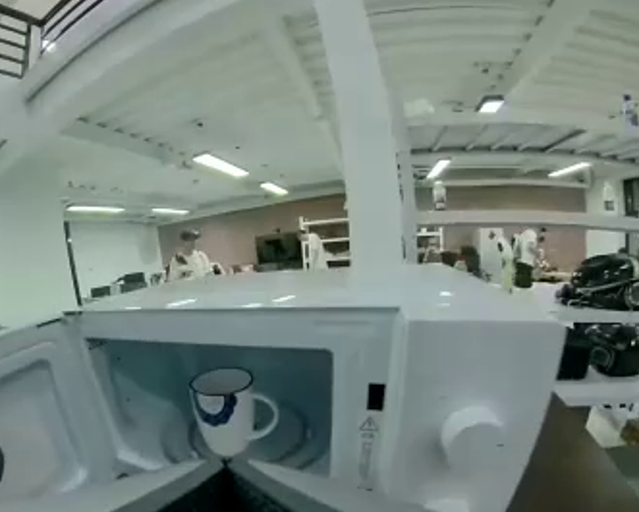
(1) Need depth of the open microwave near (446, 400) from the camera. [cm] Just the number.
Solution: 16.2
(2) How far is the cup near (224, 412) from where the picture was taken (cm)? Just the number.
Solution: 26.3
(3) Which has the larger depth value, the spot at (305, 462) or the spot at (195, 142)?
Solution: spot at (195, 142)
